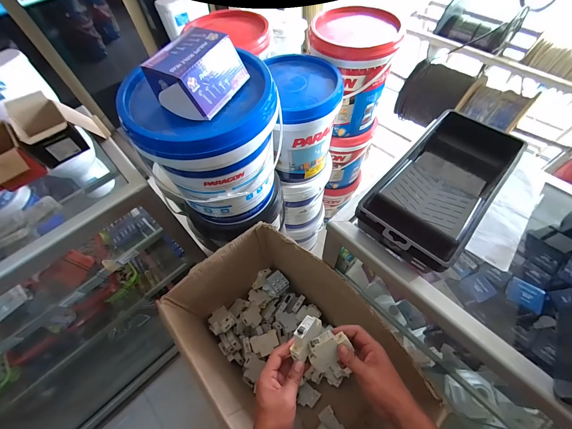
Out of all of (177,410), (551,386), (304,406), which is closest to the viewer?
(551,386)

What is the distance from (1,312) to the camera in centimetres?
59.0

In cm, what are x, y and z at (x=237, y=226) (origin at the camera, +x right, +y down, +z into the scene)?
(-13.8, 3.3, 73.4)

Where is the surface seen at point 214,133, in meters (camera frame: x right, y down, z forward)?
(-0.130, -0.148, 0.466)

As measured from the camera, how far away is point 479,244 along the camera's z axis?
439mm

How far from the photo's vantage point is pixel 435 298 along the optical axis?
39.8cm

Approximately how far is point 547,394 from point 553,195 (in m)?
0.37

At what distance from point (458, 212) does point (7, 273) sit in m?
0.78

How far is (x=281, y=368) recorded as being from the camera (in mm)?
456

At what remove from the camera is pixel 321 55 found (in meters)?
0.89

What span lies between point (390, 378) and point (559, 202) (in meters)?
0.47

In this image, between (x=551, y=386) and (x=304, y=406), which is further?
(x=304, y=406)

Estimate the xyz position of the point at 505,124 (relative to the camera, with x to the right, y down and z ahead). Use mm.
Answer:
(987, -403, 1150)

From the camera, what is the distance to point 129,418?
124.3 cm

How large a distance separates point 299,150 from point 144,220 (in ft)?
2.19

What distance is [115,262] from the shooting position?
69.1 centimetres

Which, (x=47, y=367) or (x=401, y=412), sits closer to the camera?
(x=401, y=412)

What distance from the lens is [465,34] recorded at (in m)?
1.31

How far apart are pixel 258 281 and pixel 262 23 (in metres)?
0.93

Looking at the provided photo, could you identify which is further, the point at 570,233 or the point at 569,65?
the point at 569,65

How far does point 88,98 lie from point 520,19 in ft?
9.63

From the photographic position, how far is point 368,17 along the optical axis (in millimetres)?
885

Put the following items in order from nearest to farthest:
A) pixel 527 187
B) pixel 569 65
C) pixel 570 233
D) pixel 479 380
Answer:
1. pixel 570 233
2. pixel 527 187
3. pixel 479 380
4. pixel 569 65
